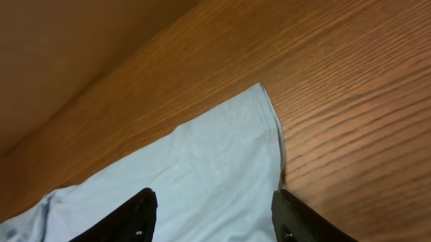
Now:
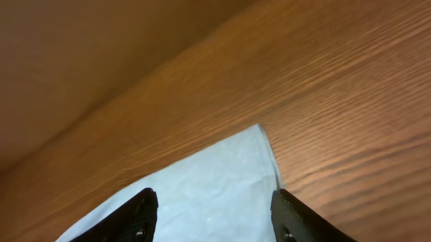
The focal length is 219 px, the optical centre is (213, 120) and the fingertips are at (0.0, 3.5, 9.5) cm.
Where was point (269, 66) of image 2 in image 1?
[261, 27]
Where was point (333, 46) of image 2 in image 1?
[321, 4]
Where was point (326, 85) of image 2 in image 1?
[315, 41]
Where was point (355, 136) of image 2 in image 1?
[341, 85]
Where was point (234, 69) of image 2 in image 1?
[227, 33]
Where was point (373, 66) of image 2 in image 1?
[359, 20]
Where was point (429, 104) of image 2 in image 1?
[406, 51]
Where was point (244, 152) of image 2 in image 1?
[247, 111]
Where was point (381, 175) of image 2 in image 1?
[363, 116]
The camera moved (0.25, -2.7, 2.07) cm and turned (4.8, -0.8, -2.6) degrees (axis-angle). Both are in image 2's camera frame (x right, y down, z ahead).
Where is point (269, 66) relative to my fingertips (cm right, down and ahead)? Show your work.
Same point in image 1: (261, 27)
Lens distortion: small
Without the rotation = (261, 27) rotated by (-4.8, 0.8, 2.6) degrees = (266, 50)
Disparity in y = 50 - 66 = -16 px
Pixels from centre = 50 - 120 = -70 px
Depth = (focal length * move down - pixels from centre * move ahead) / disparity = (219 * (-2.7) - (-70) * 2.07) / (-16) = (-591.3 - (-144.9)) / (-16) = -446.4 / (-16) = 27.9 cm
Right of the camera = (x - centre x) * depth / focal length = (269 - 213) * 27.9 / 219 = 7.1 cm
Down from the camera = (y - centre y) * depth / focal length = (66 - 120) * 27.9 / 219 = -6.9 cm
Offset = (right, down, depth) - fingertips = (7.1, -6.9, 27.9) - (0.0, 3.5, 9.5) = (7.1, -10.4, 18.4) cm
Would the fingertips close on that exact spot? no
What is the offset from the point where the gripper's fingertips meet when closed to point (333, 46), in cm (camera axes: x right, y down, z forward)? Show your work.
Same point in image 1: (321, 4)
Lens distortion: small, but the shift is too small to rely on once the turn is undone
Depth: about 25.0 cm
Right of the camera: about 13.9 cm
Down from the camera: about -8.5 cm
Offset = (right, down, depth) - fingertips = (13.9, -8.5, 25.0) - (0.0, 3.5, 9.5) = (13.9, -12.0, 15.5) cm
Would the fingertips close on that exact spot? no
